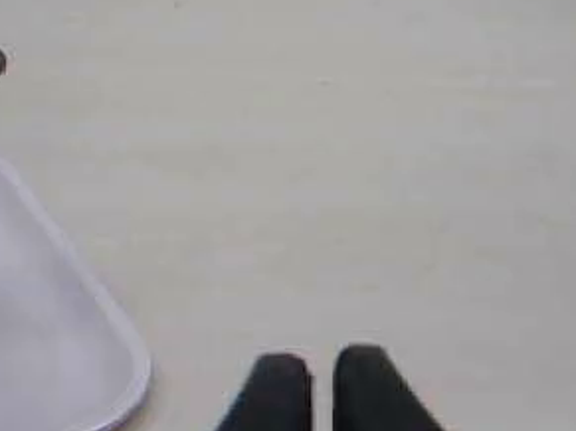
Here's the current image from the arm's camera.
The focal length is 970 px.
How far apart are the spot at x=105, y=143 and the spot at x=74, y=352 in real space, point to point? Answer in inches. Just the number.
6.0
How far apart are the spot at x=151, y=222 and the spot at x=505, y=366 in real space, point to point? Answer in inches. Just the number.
6.7
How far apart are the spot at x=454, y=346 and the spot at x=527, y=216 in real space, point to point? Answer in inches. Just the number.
4.1
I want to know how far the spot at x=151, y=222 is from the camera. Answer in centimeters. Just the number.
44.7
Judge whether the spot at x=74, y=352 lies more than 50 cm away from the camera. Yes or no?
no
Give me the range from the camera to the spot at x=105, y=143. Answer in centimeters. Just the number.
49.8
